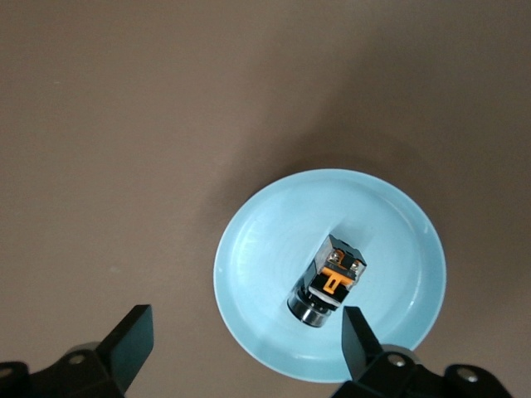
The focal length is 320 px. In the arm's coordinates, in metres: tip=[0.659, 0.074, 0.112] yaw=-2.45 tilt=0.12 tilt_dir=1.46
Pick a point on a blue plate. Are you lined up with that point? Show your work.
Blue plate: pixel (257, 274)
Spot straight below the gripper: (267, 255)
Gap right in the image ≈ -0.009 m
Gap up in the image ≈ -0.017 m
Image right, in the arm's axes = (cos(yaw), sin(yaw)) = (cos(-2.45), sin(-2.45)) = (-0.770, -0.638)
Image up, in the arm's axes = (-sin(yaw), cos(yaw)) = (0.638, -0.770)
Move = gap right · image right + gap up · image up = -0.009 · (-0.770, -0.638) + (-0.017) · (0.638, -0.770) = (-0.004, 0.019) m
Goal = tip + move = (0.659, 0.074) + (-0.004, 0.019) = (0.655, 0.093) m
Distance to move = √((-0.004)² + 0.019²) = 0.019 m
Lined up (within 0.02 m)? 0.019 < 0.02, so yes
